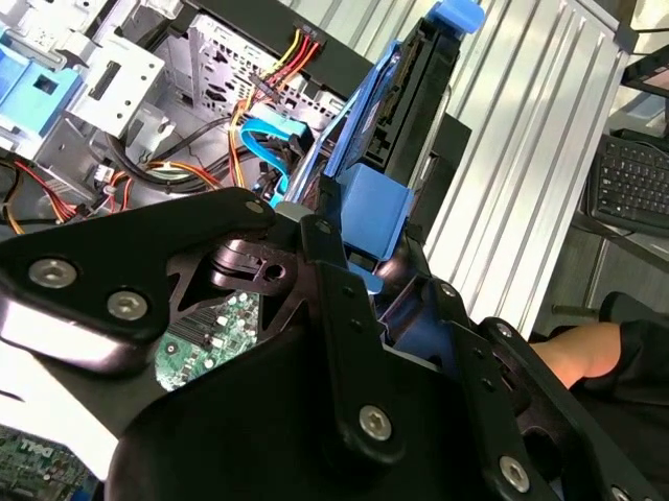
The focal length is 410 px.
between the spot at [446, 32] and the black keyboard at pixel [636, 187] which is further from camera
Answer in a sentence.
The more distant is the black keyboard at pixel [636, 187].
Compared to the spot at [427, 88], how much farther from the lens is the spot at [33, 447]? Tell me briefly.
Close to 18.9 centimetres.
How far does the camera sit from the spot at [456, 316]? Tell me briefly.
Maybe 11.4 centimetres.
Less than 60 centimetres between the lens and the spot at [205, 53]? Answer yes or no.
yes
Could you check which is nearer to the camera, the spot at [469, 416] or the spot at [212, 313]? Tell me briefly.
The spot at [469, 416], by the look of it.
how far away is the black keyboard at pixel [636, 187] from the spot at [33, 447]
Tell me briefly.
approx 90.9 centimetres
